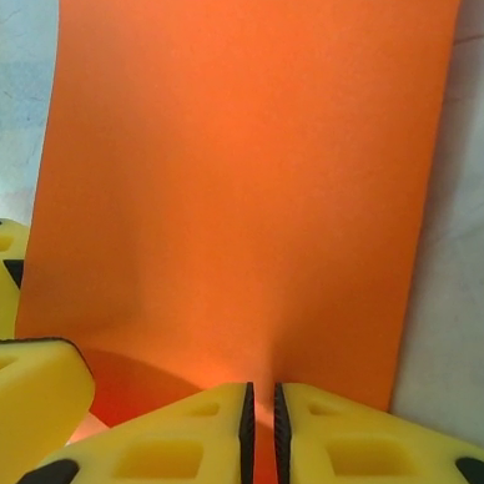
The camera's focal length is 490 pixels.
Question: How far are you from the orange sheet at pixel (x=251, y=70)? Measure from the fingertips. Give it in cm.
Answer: 6.1 cm

